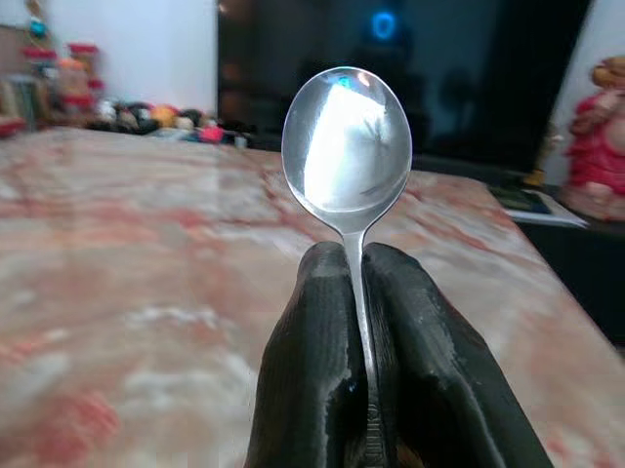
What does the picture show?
A dark two-fingered gripper holds a shiny metal spoon above a marbled surface, with a large dark screen and colourful items blurred in the background.
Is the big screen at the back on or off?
It looks off, with a dark, reflective surface.
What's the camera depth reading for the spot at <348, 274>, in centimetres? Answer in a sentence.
The depth is 8.1 cm.
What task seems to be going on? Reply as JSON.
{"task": "holding up a spoon with the gripper"}
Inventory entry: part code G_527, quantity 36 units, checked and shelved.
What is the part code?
G_527
